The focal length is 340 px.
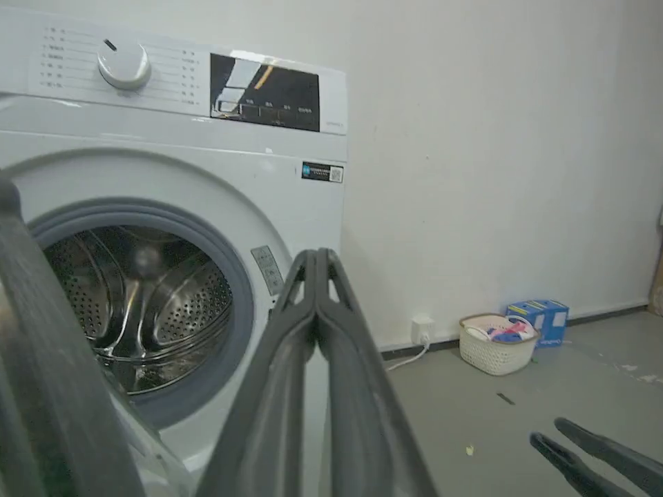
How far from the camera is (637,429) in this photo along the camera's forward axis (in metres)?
1.047

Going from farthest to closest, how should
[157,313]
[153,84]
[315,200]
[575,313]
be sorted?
[575,313] > [157,313] > [315,200] > [153,84]

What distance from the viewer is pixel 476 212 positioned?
1371mm

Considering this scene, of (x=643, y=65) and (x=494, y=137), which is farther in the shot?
(x=643, y=65)

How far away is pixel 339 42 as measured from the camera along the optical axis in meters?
1.006

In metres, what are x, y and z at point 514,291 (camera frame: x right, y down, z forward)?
(0.851, 0.203, 1.576)

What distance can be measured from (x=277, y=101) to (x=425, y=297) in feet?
3.620

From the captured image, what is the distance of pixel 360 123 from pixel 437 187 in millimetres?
396

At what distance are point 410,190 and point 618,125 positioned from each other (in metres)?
1.210

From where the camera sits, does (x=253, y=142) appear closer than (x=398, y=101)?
Yes

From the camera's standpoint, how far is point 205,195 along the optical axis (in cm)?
45.4

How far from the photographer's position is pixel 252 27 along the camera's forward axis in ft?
2.963

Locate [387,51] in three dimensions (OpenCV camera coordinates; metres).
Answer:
(0.181, -0.638, 1.070)

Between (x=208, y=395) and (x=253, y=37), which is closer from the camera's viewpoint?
(x=208, y=395)

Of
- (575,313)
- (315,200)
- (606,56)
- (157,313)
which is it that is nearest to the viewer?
(315,200)

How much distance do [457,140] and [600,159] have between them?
882 mm

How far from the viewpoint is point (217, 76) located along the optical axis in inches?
16.76

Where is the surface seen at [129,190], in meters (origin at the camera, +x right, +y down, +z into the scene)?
(-0.257, -0.073, 0.419)

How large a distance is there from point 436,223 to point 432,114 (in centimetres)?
40.0

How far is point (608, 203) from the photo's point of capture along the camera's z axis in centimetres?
168.4

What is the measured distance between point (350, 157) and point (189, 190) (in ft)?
2.420

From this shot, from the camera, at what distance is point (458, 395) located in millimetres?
1187

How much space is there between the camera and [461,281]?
143.5 centimetres
